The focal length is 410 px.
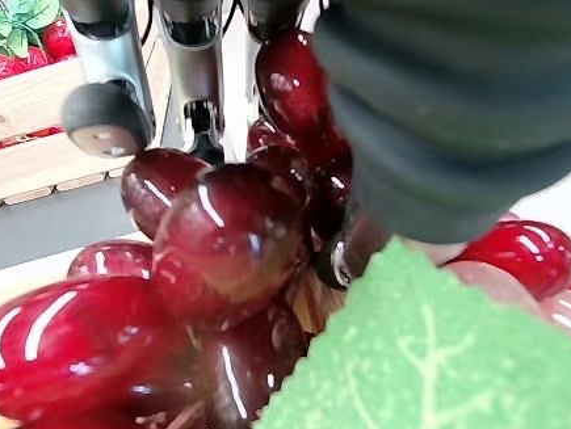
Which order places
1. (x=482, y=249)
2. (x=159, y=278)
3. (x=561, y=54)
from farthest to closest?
(x=482, y=249) > (x=159, y=278) > (x=561, y=54)

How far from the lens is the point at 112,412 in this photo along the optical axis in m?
0.070

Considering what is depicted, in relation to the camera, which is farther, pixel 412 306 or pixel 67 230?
pixel 67 230

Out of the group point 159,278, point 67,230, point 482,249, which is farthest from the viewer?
point 67,230

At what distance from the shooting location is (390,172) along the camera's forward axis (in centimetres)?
6.4

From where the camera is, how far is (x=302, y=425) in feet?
0.219

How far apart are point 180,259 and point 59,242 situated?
41.6 cm

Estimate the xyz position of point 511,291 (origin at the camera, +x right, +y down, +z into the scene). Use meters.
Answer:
(0.049, 0.017, 0.093)

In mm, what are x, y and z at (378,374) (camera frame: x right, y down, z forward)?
(14, 24, 61)

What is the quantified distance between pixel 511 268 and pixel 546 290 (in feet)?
0.045

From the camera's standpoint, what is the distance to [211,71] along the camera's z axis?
0.138 metres

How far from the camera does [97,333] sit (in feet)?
0.220

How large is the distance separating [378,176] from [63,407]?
6.5 cm

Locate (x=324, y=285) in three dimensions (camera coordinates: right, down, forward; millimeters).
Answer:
(11, 20, 114)

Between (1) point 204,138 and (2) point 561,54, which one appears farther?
(1) point 204,138

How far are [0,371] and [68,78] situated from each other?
0.458 meters

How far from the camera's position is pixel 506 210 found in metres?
0.067

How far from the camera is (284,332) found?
7.8 cm

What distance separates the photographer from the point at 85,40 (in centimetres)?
10.4

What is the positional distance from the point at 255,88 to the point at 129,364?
89mm

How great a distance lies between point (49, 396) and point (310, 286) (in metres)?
0.070

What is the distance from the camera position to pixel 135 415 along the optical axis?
0.074 meters
